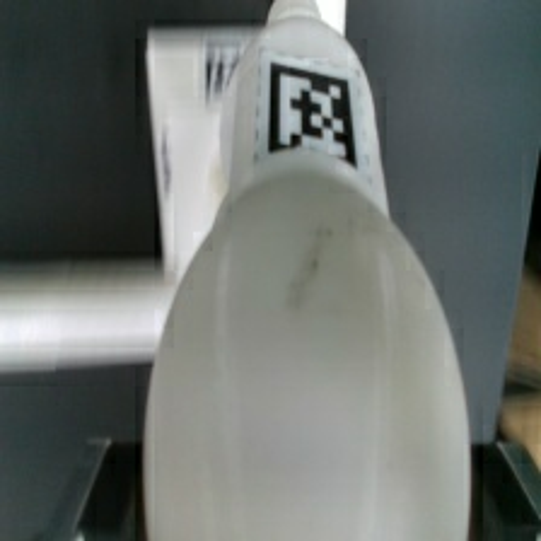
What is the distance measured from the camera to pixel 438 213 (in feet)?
0.917

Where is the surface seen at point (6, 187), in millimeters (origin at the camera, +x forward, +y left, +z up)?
(236, 166, 28)

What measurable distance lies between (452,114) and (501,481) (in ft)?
0.728

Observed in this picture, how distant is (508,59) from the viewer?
26.3cm

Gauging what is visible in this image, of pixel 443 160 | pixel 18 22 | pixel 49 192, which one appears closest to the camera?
pixel 18 22

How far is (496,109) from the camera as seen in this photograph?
0.883ft

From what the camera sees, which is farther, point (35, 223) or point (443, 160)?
point (443, 160)

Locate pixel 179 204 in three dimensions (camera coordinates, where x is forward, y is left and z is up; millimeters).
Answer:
(241, 60, 22)

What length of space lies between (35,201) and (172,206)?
8.6cm

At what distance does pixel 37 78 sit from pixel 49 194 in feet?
0.131

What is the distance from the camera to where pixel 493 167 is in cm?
27.8

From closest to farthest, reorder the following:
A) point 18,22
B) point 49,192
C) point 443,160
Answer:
point 18,22
point 49,192
point 443,160

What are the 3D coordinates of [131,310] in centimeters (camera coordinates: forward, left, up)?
(24.0, 9.0, -1.6)

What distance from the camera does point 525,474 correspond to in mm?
73

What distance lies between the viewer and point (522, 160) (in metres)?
0.280

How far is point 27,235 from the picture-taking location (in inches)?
9.61

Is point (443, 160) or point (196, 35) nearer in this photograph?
point (196, 35)

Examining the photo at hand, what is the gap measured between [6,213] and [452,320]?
31.7 centimetres

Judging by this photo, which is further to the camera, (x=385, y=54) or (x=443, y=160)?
(x=443, y=160)

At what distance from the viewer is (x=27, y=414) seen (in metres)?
0.271

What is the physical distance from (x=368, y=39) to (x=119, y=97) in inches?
6.21

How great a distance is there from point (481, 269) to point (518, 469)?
9.77 inches

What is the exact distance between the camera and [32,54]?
0.732 ft
